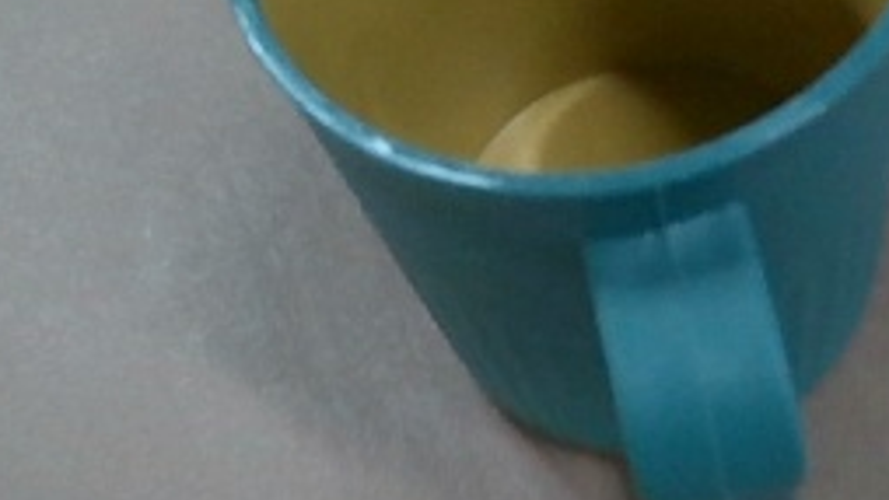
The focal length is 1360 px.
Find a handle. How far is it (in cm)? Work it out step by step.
Location: (684, 309)
Edge pixels: (621, 431), (794, 388)
Size in the image = √((794 − 621)² + (431 − 388)²) = 178 px
Physical size ≈ 1.8 cm
Distance = focal length × physical size ÷ size in the image = 1360 × 1.8 ÷ 178 = 13.8 cm
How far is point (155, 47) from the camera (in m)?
0.27
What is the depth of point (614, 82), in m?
0.25
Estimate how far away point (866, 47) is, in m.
0.13
